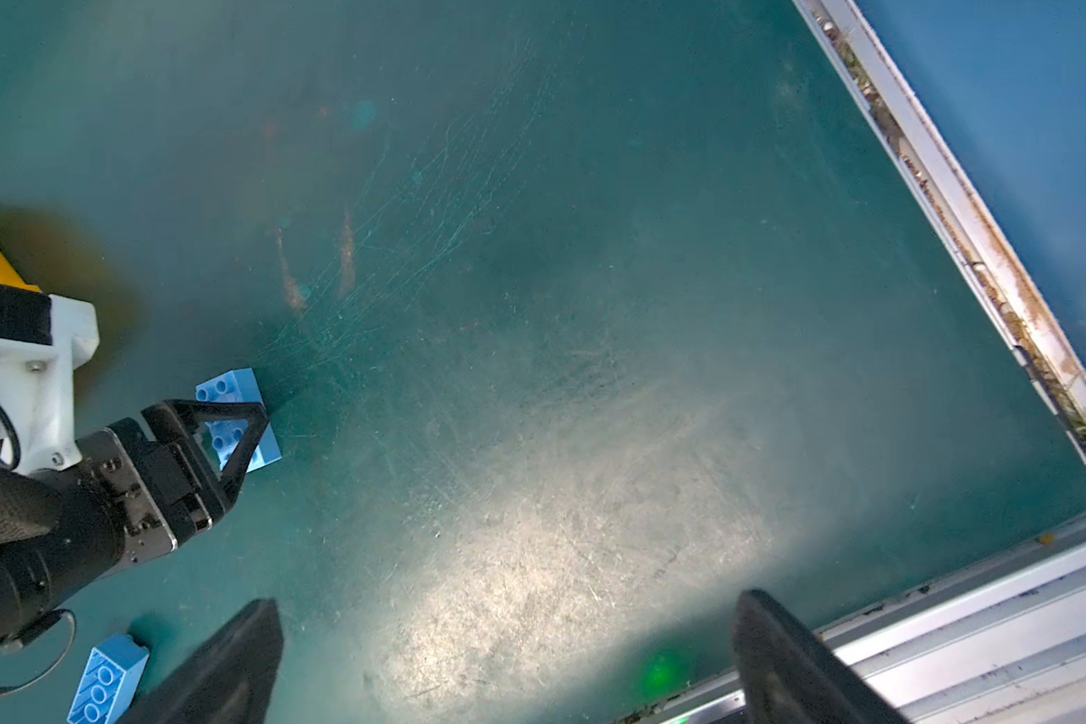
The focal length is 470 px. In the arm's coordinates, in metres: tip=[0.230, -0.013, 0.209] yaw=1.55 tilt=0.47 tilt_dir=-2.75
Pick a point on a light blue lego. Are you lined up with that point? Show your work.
Light blue lego: pixel (116, 663)
Going straight down, the gripper lands at: (546, 437)
Gap right in the image ≈ -0.309 m
Gap up in the image ≈ -0.164 m
Image right, in the arm's axes = (cos(yaw), sin(yaw)) = (cos(1.55), sin(1.55)) = (0.021, 1.000)
Image up, in the arm's axes = (-sin(yaw), cos(yaw)) = (-1.000, 0.021)
Move = gap right × image right + gap up × image up = -0.309 × (0.021, 1.000) + (-0.164) × (-1.000, 0.021) = (0.158, -0.312) m
Goal = tip + move = (0.230, -0.013) + (0.158, -0.312) = (0.388, -0.325) m
Length of the move = √(0.158² + (-0.312)²) = 0.350 m
Lined up (within 0.02 m)? 0.350 ≥ 0.02, so no
